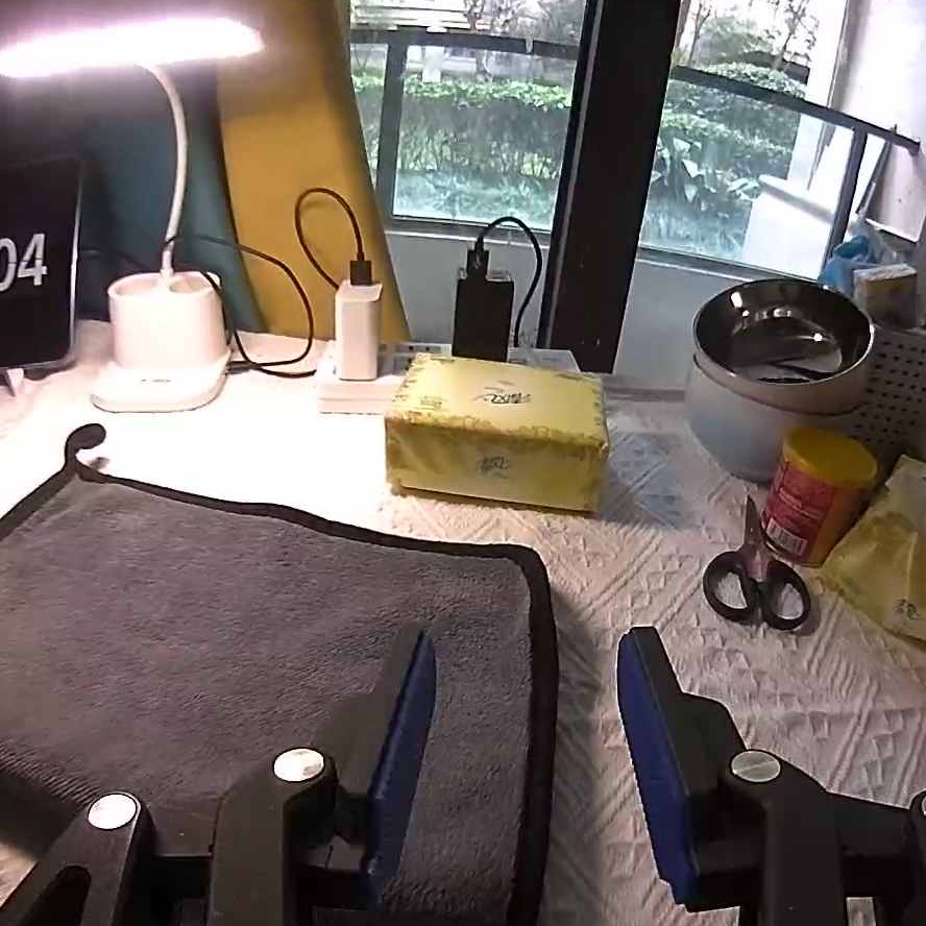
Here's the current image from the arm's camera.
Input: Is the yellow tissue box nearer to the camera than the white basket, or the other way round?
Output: yellow tissue box
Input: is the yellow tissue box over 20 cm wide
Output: no
